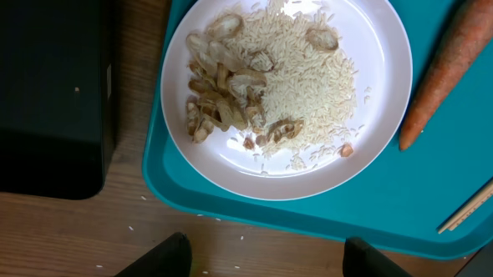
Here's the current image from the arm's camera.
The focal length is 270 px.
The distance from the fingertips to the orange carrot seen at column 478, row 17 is 20.4 cm.
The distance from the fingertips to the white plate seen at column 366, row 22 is 17.1 cm.
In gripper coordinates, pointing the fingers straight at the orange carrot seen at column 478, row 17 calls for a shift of 14.0 cm right and 7.3 cm up.
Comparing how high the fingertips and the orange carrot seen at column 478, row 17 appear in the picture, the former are lower.
